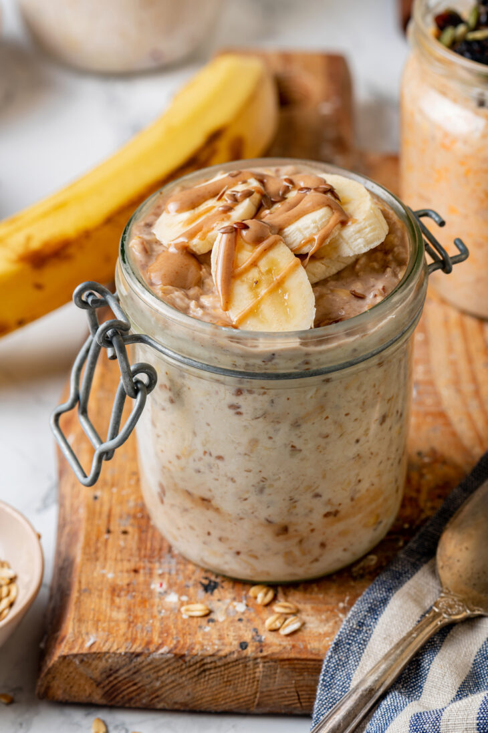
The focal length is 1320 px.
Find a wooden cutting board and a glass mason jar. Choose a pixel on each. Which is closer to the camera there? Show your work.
Wooden cutting board: pixel (156, 581), depth ≈ 40.7 cm
Glass mason jar: pixel (275, 427), depth ≈ 35.6 cm
Depths: 35.6 < 40.7
Closer to the camera: glass mason jar
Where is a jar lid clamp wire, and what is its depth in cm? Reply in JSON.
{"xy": [136, 373], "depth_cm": 35.4}
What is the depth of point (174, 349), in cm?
35.2
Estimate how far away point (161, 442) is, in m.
0.381
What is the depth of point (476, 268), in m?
0.497
